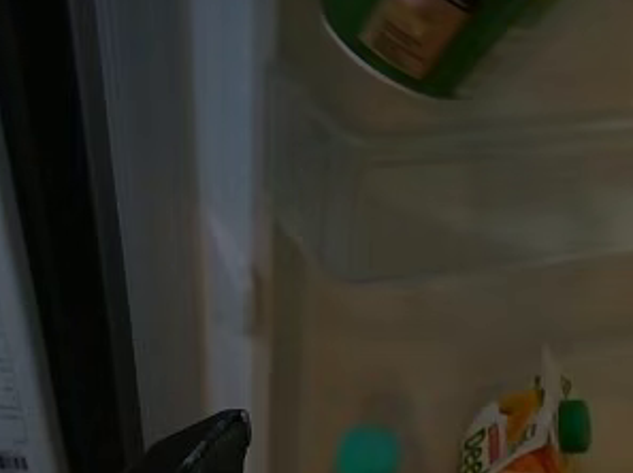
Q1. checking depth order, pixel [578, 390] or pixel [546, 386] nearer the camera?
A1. Pixel [546, 386].

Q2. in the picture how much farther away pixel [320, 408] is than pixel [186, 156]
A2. ~67 millimetres.

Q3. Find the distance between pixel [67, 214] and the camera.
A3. ~366 millimetres.

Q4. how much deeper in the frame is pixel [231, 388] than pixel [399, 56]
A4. ~96 millimetres.

